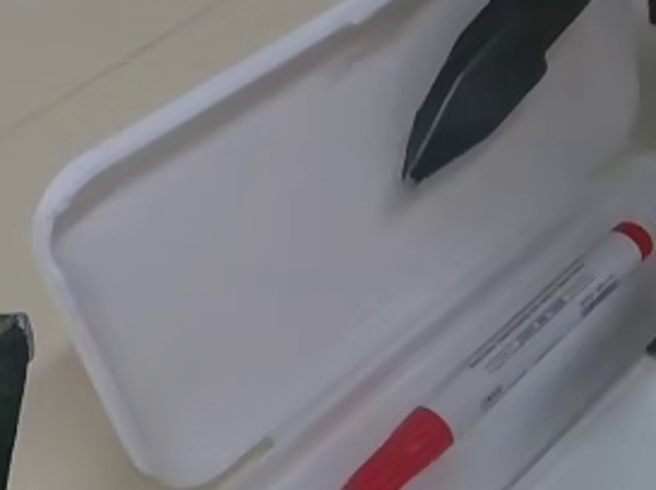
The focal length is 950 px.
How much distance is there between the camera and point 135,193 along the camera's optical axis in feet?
0.652

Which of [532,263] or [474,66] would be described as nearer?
[474,66]

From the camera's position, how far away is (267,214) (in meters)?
0.225

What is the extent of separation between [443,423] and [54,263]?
112 millimetres

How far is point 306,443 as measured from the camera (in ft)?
0.837

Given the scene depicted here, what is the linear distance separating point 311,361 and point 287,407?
1.4 cm

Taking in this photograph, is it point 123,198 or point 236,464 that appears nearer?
point 123,198

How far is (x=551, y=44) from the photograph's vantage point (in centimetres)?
26.0

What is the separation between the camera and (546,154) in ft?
0.952

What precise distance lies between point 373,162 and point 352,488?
8.3cm

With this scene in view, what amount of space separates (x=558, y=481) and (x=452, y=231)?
7.4 cm

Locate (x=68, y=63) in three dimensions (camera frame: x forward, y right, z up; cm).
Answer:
(35.6, -9.8, 6.8)

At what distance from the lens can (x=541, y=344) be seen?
0.279 metres

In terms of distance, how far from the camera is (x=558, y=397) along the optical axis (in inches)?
10.56

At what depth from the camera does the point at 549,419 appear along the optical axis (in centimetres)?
26.4

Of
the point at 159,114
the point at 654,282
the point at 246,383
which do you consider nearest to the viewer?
the point at 159,114

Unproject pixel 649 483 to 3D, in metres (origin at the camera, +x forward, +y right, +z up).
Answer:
(0.254, 0.085, -0.063)

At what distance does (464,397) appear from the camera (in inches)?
10.51

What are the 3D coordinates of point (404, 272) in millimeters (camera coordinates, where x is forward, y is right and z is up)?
(265, 21, -8)

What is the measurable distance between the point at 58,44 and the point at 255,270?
0.594 feet

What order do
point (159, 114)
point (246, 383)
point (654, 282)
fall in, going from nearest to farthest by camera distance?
1. point (159, 114)
2. point (246, 383)
3. point (654, 282)

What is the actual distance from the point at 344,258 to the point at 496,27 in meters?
0.070

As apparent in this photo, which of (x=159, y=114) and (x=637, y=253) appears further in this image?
(x=637, y=253)
